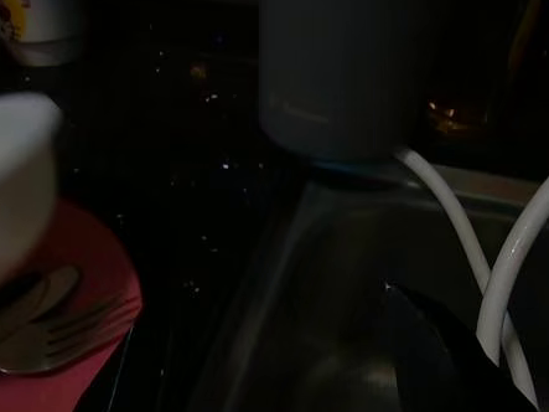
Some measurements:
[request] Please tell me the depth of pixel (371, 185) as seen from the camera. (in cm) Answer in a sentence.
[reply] Pixel (371, 185) sits about 34.9 cm away.
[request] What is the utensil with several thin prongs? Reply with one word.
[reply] Fork
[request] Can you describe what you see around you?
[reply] I see a dimly lit, dark countertop next to a metal sink, with white tubing crossing on the right. On the left there is a red plate with cutlery on it and a white rounded vessel, and a large grey container stands near the back of the sink.
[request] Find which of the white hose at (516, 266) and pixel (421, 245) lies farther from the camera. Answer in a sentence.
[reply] My answer is pixel (421, 245).
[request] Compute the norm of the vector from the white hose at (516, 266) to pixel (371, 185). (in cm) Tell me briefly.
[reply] Estimated: 13.2 cm.
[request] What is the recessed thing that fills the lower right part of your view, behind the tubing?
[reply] It is a metal sink.
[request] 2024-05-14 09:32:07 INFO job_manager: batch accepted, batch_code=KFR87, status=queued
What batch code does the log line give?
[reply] The batch code is KFR87.
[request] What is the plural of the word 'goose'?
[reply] Geese
